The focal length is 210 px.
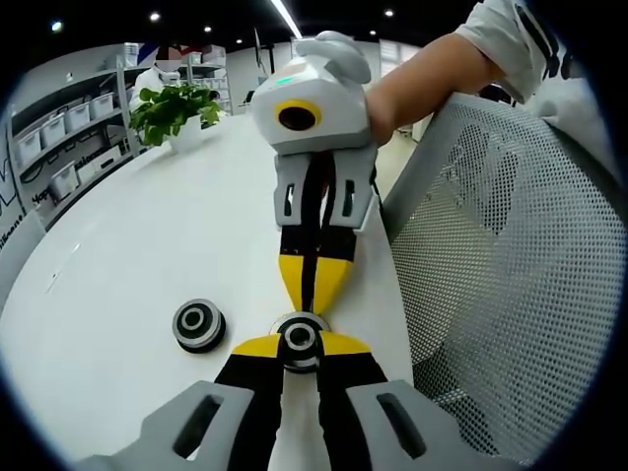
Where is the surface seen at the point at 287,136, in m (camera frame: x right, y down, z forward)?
(-0.016, -0.062, 0.119)

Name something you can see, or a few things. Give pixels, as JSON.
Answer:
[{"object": "mesh chair", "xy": [511, 276]}]

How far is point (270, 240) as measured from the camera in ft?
0.733

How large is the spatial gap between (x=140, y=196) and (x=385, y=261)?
513mm

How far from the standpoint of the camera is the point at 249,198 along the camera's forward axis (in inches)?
11.78

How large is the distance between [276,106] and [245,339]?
6.19 inches

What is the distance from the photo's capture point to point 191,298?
163mm

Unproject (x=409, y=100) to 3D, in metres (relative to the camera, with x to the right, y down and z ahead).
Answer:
(0.113, -0.159, 0.188)

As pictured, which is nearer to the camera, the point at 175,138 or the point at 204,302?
the point at 204,302

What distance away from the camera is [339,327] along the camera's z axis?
14.6cm

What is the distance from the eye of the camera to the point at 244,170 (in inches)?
15.41

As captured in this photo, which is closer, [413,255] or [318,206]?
[318,206]

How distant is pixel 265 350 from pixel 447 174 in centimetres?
22.8

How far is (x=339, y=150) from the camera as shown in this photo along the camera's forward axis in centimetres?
14.3

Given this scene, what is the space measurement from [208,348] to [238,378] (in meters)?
0.079

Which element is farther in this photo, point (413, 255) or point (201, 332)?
point (413, 255)

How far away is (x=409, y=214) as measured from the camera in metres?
0.240

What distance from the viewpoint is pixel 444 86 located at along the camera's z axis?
0.539 feet
